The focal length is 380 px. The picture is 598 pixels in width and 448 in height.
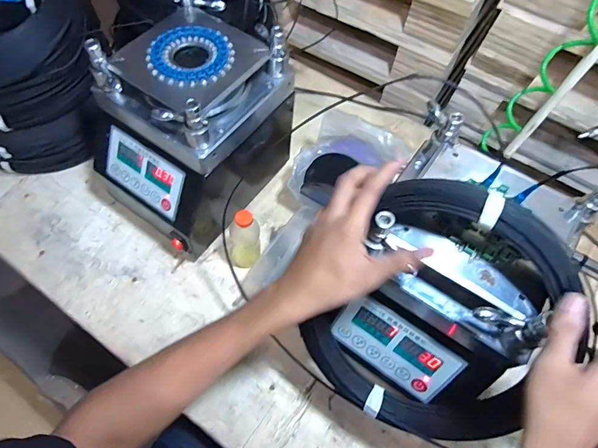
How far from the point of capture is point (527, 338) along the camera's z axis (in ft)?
1.22

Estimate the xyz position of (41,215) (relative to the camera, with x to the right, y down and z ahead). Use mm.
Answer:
(-486, -16, 693)

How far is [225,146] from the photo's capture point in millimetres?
531

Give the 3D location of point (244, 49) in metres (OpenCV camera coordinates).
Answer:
(-0.080, -0.250, 0.553)

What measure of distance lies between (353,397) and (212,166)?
1.160ft

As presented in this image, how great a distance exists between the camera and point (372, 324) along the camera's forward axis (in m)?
0.48

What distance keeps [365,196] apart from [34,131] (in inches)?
24.01

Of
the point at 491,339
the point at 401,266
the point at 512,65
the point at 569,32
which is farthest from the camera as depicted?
the point at 512,65

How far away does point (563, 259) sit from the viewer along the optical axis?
360 mm

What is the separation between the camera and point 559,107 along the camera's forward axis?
83.0 centimetres

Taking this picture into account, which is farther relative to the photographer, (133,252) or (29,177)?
(29,177)

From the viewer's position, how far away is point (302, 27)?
1052 millimetres

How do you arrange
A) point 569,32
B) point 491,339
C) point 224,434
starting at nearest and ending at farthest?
point 491,339
point 224,434
point 569,32

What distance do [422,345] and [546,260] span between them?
17.0 centimetres

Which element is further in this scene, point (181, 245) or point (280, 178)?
point (280, 178)

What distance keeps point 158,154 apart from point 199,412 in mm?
392

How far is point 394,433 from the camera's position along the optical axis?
55.8 cm

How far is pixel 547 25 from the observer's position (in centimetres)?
70.9

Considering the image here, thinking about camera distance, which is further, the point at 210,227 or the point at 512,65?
the point at 512,65

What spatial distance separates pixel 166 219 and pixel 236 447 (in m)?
0.36

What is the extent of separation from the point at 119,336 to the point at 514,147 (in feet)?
2.74

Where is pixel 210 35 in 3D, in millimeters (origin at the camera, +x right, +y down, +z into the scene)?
(-127, -269, 550)

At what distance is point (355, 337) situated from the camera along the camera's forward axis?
49.9cm
